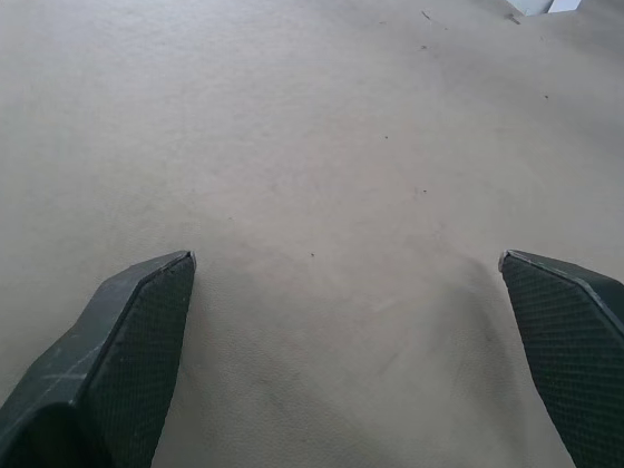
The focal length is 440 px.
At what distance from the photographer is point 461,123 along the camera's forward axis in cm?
14.2

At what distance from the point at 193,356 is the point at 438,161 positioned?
0.289 feet

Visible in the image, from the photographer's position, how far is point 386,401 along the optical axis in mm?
95

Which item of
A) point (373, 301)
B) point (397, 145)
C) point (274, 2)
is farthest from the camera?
point (274, 2)

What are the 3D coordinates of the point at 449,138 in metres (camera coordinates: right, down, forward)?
(0.043, -0.030, 0.137)

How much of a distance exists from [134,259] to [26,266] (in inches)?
0.95

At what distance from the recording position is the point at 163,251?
0.11 metres

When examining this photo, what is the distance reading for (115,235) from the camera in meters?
0.11

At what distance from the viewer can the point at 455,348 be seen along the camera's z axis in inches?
3.94

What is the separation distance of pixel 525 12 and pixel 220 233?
0.581 feet

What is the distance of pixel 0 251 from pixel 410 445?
0.10 metres

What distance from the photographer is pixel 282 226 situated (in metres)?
0.11

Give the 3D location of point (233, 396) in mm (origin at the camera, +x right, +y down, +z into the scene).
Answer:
(-16, 33, 89)

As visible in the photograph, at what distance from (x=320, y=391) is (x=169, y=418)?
0.03 metres

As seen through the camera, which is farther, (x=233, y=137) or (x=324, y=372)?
(x=233, y=137)

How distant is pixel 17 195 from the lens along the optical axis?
0.357 ft

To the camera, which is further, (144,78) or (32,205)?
(144,78)

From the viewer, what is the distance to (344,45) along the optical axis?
160 mm

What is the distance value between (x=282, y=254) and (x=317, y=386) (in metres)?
0.03

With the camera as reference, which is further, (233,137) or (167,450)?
(233,137)

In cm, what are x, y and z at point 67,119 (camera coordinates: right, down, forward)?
(-7.0, -3.3, 12.3)

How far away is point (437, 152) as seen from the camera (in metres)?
0.13

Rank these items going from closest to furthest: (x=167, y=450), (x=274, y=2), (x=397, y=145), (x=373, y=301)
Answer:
(x=167, y=450) < (x=373, y=301) < (x=397, y=145) < (x=274, y=2)
